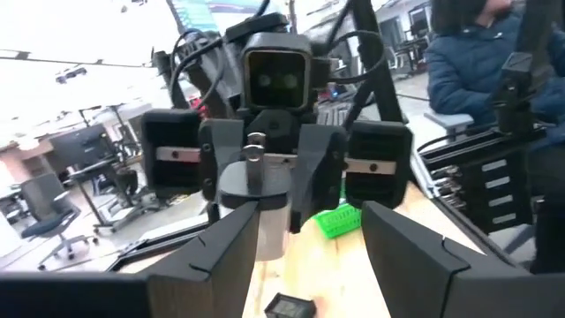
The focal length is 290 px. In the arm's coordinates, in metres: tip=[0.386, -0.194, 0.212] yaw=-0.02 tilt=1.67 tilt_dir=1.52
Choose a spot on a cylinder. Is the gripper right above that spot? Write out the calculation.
Cylinder: at (262, 202)
Going straight down, the gripper lands: below the picture
Offset right in the picture: about -0.016 m
Offset up in the picture: about -0.001 m
Picture right, in the arm's axes = (cos(yaw), sin(yaw)) = (cos(-0.02), sin(-0.02)) = (1.000, -0.020)
Picture up, in the arm's axes = (-sin(yaw), cos(yaw)) = (0.020, 1.000)
Move = offset right * picture right + offset up * picture up = -0.016 * (1.000, -0.020) + (-0.001) * (0.020, 1.000) = (-0.016, -0.001) m
Target = tip + move = (0.386, -0.194) + (-0.016, -0.001) = (0.370, -0.195) m
Length of the move = sqrt((-0.016)^2 + (-0.001)^2) = 0.016 m
Lined up (within 0.02 m)? 0.016 < 0.02, so yes
